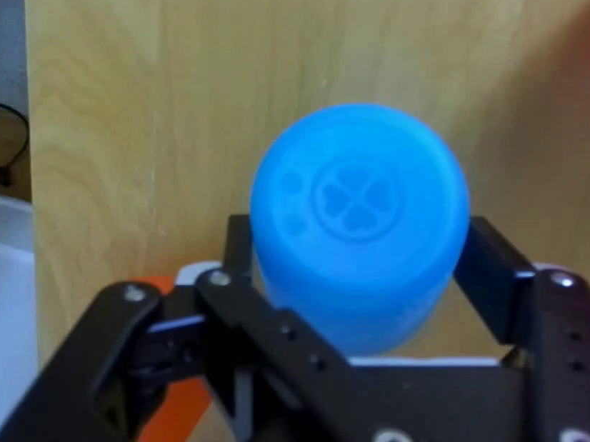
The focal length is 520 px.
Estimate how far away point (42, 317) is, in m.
0.306
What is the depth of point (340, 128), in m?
0.135
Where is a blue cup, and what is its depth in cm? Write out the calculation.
Position in the image: (361, 205)
Endpoints: (261, 162), (448, 279)
Span in pixels = sqrt((448 - 261)^2 + (279 - 162)^2) = 221 px
True span ≈ 5.6 cm
Depth = focal length * true span / span in pixels = 520 * 5.6 / 221 = 13.2 cm
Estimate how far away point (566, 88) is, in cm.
19.5
